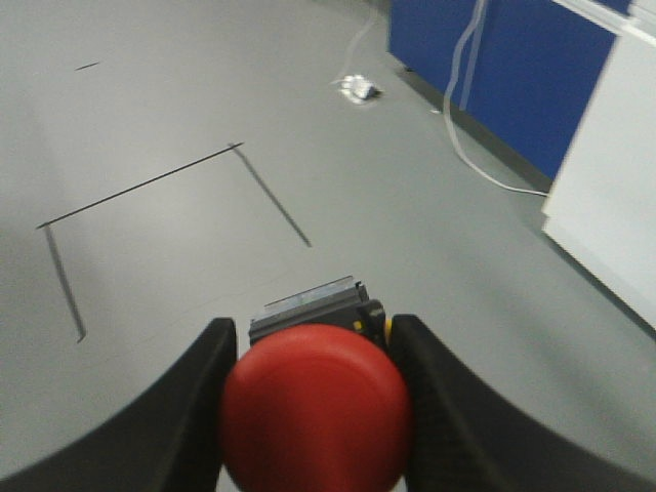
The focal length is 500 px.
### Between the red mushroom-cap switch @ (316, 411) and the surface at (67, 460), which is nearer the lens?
the surface at (67, 460)

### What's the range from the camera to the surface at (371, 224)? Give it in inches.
about 56.9in

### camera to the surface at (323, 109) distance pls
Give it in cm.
about 177.6cm

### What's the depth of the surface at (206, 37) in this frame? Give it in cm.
about 209.6cm

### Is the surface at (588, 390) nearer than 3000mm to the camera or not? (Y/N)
Y

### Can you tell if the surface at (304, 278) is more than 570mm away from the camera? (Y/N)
Y

